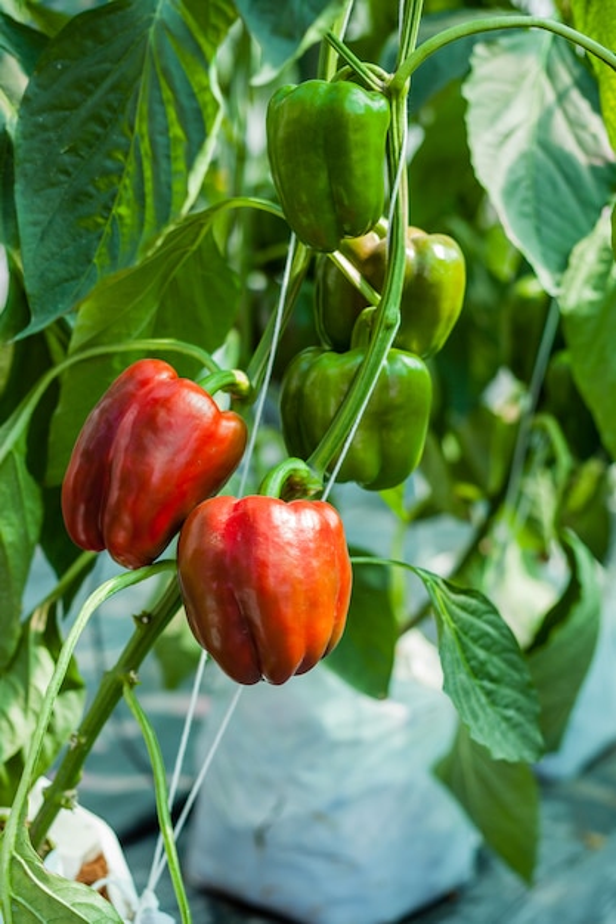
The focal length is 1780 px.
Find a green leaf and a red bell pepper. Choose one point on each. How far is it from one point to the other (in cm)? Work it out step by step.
Green leaf: at (139, 313), depth ≈ 104.6 cm
Red bell pepper: at (146, 462), depth ≈ 86.1 cm
Gap across the image ≈ 9.0 cm
Depth gap = 104.6 − 86.1 = 18.5 cm
Distance = √(gap across the image² + depth gap²) = √(9.0² + 18.5²) = 20.6 cm
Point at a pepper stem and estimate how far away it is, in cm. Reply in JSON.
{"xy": [291, 481], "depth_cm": 89.1}
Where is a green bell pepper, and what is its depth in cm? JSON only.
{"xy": [328, 158], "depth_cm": 86.3}
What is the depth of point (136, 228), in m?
0.977
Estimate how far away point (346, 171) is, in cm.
86.0
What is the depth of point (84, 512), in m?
0.889
